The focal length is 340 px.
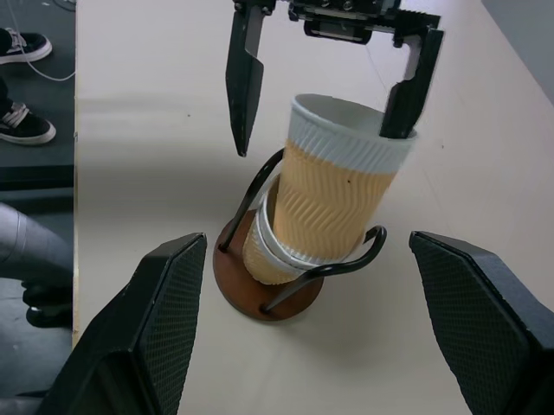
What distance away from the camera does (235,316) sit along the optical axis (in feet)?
0.954

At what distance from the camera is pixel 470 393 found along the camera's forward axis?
7.3 centimetres

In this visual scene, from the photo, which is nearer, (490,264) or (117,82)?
(490,264)

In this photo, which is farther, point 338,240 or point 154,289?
point 338,240

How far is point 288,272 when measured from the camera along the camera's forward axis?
24.0 cm

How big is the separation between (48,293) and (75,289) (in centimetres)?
51.9

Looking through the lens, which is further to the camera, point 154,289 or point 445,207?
point 445,207

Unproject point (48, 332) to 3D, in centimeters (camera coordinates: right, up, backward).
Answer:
(-58.6, -32.8, -89.5)

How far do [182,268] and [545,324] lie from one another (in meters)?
0.074

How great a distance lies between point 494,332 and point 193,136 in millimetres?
334

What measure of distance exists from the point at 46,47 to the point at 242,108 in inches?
54.99

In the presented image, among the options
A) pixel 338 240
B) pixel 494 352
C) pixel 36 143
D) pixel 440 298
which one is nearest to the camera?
pixel 494 352

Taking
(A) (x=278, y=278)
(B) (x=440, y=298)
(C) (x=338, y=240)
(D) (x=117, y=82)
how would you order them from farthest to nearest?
(D) (x=117, y=82) > (A) (x=278, y=278) > (C) (x=338, y=240) > (B) (x=440, y=298)

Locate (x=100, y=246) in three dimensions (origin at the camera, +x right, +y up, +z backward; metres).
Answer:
(-0.142, -0.032, -0.285)

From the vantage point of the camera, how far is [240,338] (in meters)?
0.284

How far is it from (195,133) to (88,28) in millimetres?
179

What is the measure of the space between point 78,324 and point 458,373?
0.872 feet

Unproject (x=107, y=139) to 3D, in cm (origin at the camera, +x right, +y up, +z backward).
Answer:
(-15.9, 6.7, -33.1)

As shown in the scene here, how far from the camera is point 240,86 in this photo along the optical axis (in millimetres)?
174

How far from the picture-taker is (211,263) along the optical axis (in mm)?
305

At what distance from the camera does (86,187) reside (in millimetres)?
304

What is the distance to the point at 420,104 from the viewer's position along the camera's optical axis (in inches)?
6.25

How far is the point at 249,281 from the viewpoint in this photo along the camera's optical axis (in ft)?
0.979
